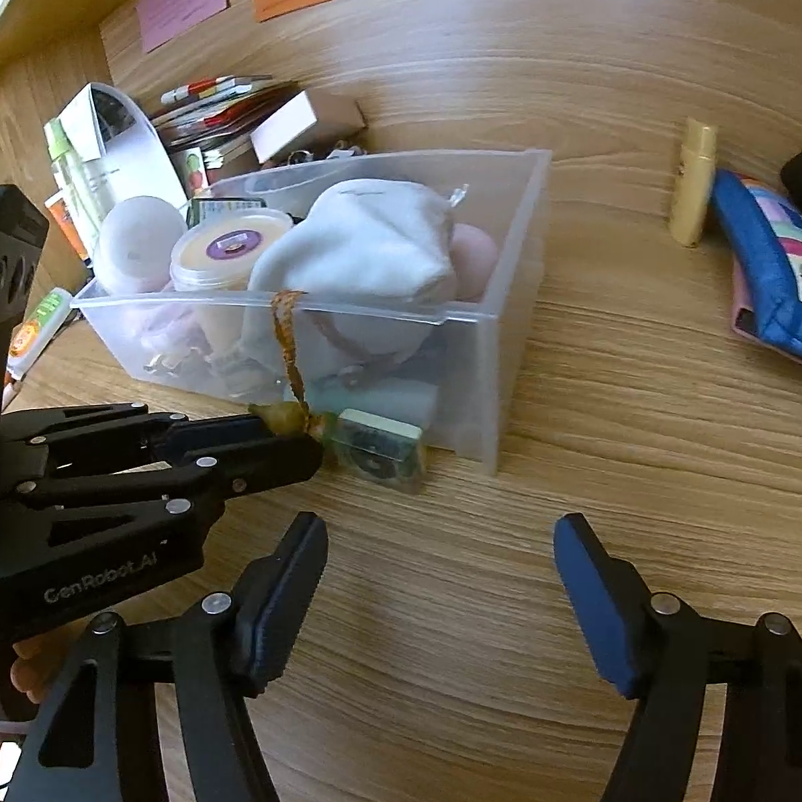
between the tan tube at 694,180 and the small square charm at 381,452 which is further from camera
Looking at the tan tube at 694,180 and the small square charm at 381,452, the one further back is the tan tube.
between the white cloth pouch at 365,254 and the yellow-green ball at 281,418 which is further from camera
Looking at the white cloth pouch at 365,254 and the yellow-green ball at 281,418, the one further back is the yellow-green ball.
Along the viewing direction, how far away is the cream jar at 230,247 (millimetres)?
Seen from the camera, the cream jar at 230,247 lies at a depth of 172 millimetres.
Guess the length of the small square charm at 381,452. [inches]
The estimated length of the small square charm at 381,452 is 1.6 inches.
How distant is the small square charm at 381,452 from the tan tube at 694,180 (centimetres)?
The Euclidean distance from the tan tube at 694,180 to the small square charm at 381,452 measures 27.9 centimetres.
